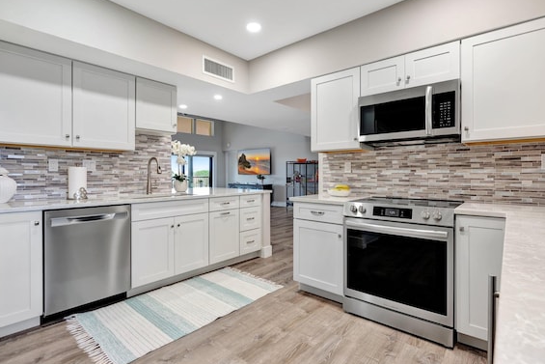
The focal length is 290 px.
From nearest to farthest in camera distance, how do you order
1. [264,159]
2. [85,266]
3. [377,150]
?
[85,266] < [377,150] < [264,159]

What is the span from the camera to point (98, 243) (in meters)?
2.43

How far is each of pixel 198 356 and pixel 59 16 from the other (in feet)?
8.78

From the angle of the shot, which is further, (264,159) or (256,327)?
(264,159)

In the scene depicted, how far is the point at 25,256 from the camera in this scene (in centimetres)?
206

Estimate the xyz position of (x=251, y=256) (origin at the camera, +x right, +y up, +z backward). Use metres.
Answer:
(-0.29, -0.99, -3.87)

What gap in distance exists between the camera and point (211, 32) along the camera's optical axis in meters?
3.01

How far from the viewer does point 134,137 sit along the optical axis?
10.0 feet

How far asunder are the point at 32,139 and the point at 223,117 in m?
3.40

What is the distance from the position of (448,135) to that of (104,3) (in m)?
3.07

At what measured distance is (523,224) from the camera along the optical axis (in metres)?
1.38

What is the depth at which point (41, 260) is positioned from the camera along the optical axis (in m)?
2.14

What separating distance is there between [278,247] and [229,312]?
81.9 inches

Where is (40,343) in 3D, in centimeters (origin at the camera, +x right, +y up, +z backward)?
(-158, -110, -197)

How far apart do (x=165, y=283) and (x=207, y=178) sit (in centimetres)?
848

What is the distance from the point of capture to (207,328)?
2181 mm

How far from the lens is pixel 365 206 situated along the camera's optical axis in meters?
2.33

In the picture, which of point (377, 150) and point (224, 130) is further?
point (224, 130)

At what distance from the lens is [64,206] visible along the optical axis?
2211 millimetres

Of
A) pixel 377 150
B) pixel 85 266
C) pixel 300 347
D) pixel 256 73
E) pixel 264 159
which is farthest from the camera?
pixel 264 159

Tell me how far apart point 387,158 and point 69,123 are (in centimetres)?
300

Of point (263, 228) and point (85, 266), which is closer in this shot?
point (85, 266)

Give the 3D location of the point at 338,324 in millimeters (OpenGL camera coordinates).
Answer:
(504, -1099, -2246)
